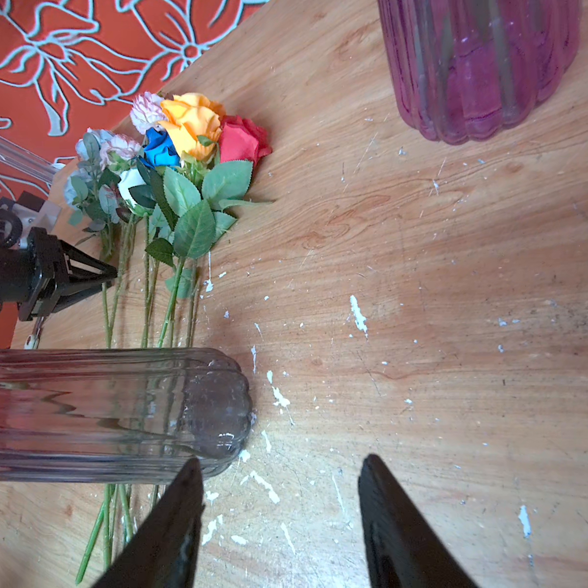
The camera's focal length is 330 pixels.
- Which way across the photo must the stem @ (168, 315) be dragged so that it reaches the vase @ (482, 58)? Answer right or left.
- right
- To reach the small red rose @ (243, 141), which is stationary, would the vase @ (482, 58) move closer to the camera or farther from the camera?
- farther
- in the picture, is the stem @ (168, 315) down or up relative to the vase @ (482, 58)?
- down
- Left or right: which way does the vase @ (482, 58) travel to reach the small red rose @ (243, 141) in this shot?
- left
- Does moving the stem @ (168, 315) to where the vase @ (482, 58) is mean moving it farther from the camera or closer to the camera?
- closer
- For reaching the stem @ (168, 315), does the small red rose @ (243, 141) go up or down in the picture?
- down
